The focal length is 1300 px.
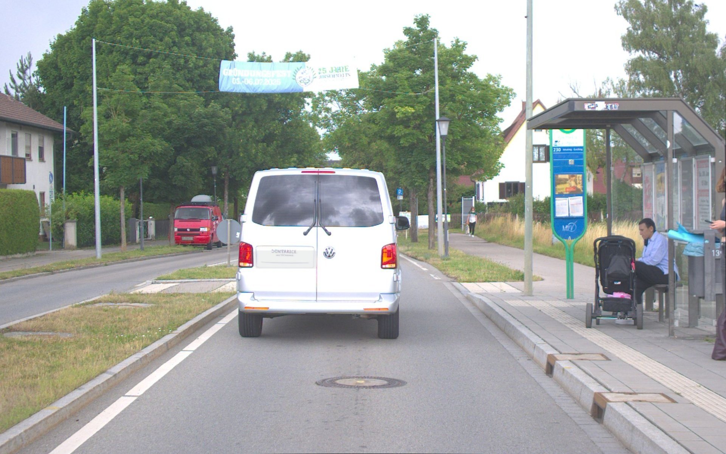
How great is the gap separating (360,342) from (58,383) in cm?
507

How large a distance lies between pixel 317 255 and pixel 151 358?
8.15 ft

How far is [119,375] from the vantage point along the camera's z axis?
11.0 meters

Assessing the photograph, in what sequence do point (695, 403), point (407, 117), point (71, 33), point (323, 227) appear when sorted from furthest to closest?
1. point (71, 33)
2. point (407, 117)
3. point (323, 227)
4. point (695, 403)

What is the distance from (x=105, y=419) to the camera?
362 inches

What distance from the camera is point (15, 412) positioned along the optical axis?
8.88 metres

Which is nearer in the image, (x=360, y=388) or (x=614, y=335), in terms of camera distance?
(x=360, y=388)

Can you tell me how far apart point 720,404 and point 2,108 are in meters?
49.7

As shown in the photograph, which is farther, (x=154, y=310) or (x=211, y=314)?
(x=154, y=310)

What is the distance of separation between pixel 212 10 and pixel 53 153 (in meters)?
11.8

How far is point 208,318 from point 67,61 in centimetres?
5747

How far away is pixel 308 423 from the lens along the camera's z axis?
923cm

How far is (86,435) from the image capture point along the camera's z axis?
28.1ft

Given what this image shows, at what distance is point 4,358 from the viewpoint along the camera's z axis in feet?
41.6

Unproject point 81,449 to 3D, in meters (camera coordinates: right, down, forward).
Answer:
(-1.76, 1.42, 8.17)

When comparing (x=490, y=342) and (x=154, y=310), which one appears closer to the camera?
(x=490, y=342)

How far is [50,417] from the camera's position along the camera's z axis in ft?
28.5

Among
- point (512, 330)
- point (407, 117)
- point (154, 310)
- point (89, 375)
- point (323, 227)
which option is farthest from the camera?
point (407, 117)

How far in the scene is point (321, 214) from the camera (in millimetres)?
14008

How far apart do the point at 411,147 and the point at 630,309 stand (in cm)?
3211

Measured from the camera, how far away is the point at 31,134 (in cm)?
6074

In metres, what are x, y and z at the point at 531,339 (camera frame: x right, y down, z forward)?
(1.88, 1.27, 14.20)

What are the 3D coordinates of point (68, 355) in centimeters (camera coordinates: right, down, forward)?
(-285, 129, 1267)
